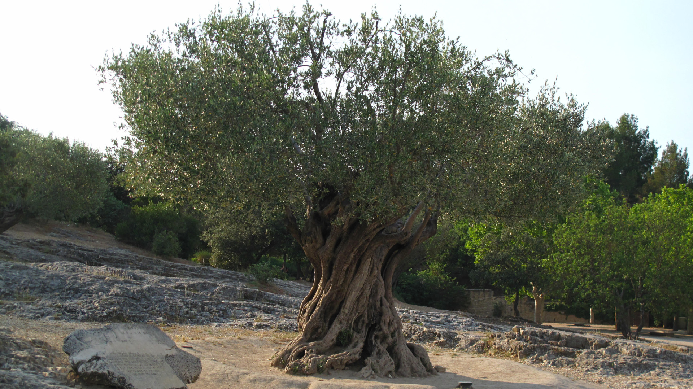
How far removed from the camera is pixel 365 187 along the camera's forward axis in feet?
33.7

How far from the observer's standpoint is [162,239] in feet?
114

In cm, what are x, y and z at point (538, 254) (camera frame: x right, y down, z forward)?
(1269, 397, 3216)

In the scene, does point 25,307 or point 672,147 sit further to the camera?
point 672,147

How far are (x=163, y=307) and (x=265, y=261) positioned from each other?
2713cm

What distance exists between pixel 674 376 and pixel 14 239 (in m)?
29.9

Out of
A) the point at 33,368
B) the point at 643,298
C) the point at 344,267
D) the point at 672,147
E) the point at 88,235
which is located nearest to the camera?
the point at 33,368

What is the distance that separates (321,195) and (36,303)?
30.1 ft

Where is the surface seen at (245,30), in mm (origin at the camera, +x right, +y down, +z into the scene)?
(-2423, -3934, 11656)

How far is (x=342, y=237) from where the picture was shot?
12359 mm

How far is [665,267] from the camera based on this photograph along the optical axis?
25.1 m

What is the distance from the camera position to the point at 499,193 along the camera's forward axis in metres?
12.2

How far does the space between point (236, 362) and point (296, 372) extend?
1.71 m

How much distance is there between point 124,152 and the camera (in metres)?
10.7

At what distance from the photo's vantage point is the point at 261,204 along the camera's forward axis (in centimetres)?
1071

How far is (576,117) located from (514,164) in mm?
3911

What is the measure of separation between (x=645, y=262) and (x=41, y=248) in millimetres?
31202

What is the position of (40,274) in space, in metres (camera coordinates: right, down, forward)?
(-10.18, 2.68, 16.23)

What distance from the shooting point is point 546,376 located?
12711 mm

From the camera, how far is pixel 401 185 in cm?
1059

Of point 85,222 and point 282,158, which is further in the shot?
point 85,222

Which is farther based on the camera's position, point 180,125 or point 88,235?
point 88,235

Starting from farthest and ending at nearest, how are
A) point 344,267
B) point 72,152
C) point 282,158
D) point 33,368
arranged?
1. point 72,152
2. point 344,267
3. point 282,158
4. point 33,368
